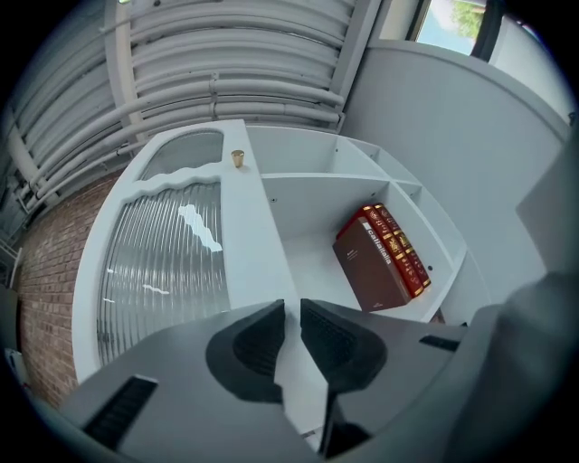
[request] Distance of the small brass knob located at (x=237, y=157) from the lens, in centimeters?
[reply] 18.6 centimeters
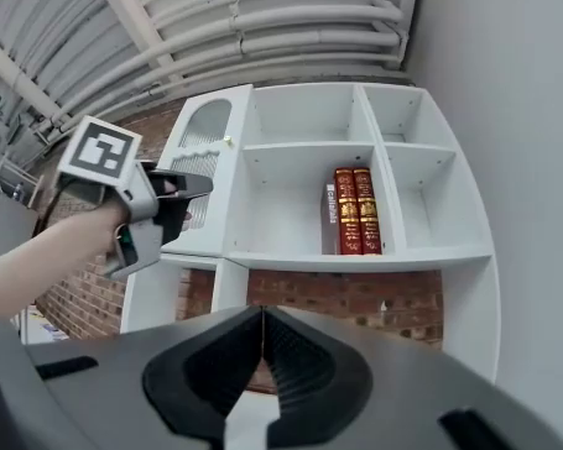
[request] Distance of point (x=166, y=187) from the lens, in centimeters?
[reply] 19.0 centimeters
